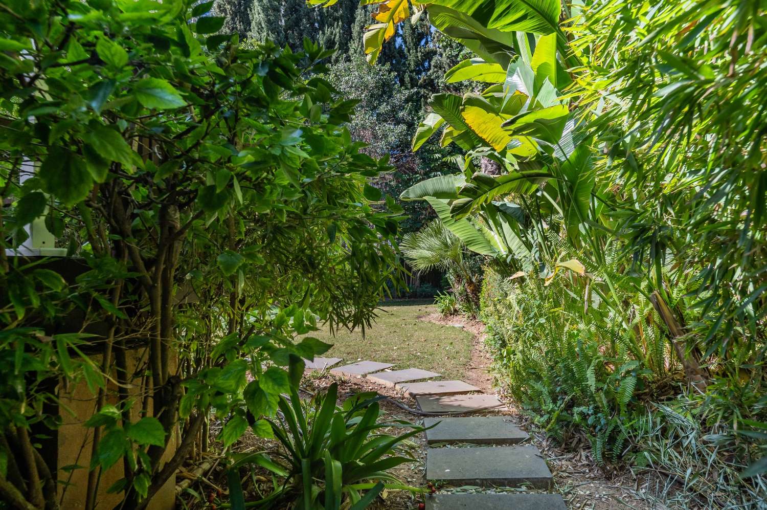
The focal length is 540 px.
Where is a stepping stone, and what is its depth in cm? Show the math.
Location: (495, 502)
Opposite edges: (426, 501), (564, 502)
Size in the image = sqrt((564 - 426)^2 + (502 - 501)^2) = 138 px
Real size: about 65.4 cm
Depth = focal length * real size / size in the image = 540 * 65.4 / 138 = 255.9 cm
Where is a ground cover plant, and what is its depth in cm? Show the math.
Location: (330, 454)
Opposite edges: (228, 477), (422, 429)
Size in the image = sqrt((422 - 228)^2 + (477 - 429)^2) = 200 px
Real size: about 88.7 cm
Depth = focal length * real size / size in the image = 540 * 88.7 / 200 = 239.5 cm
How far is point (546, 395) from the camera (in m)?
3.347
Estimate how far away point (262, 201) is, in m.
1.617
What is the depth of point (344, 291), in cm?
222.6
